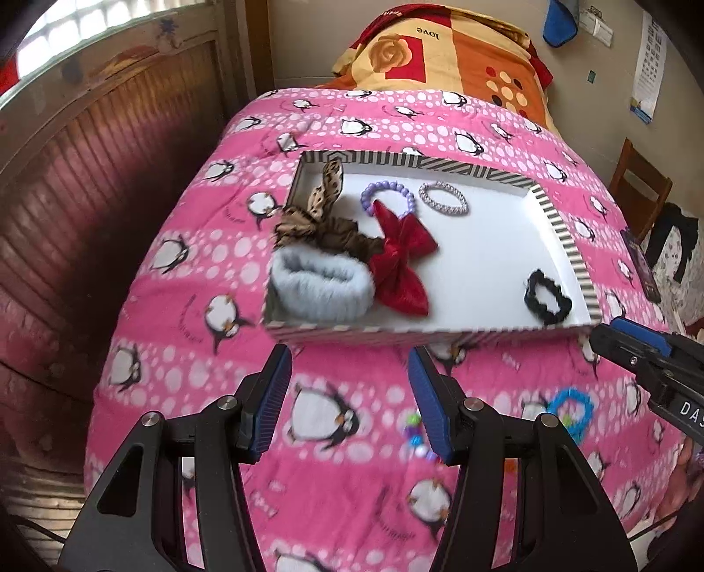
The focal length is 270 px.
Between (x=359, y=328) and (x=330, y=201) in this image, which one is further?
(x=330, y=201)

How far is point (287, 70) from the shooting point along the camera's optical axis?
0.617m

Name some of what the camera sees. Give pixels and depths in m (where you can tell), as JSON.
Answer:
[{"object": "grey furry band", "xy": [321, 282]}, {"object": "purple bead bracelet", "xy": [387, 194]}, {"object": "red bow", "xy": [401, 260], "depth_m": 0.226}, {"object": "wooden panelled wall", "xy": [110, 176]}, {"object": "black scrunchie", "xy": [548, 297], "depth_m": 0.240}, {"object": "leopard-print bow", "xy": [317, 216]}]

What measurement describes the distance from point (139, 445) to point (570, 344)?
339mm

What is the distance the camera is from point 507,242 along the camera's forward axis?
0.916ft

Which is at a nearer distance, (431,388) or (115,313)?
(431,388)

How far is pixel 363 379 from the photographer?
20.0 centimetres

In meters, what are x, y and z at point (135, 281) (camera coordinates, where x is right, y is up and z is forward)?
(-0.239, 0.007, 0.236)

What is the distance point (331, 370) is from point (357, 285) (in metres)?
0.069

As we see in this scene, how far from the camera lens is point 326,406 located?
18.8 centimetres

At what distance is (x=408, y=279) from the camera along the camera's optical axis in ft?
0.733

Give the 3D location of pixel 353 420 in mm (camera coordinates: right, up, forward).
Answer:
(4, -98, 184)

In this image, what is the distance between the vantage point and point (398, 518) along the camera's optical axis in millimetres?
142

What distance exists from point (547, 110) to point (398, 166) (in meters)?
0.561

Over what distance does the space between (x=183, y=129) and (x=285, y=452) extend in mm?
582

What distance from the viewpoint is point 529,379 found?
19.8 centimetres

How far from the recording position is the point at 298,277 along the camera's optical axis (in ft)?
0.626

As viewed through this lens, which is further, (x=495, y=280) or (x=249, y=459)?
(x=495, y=280)
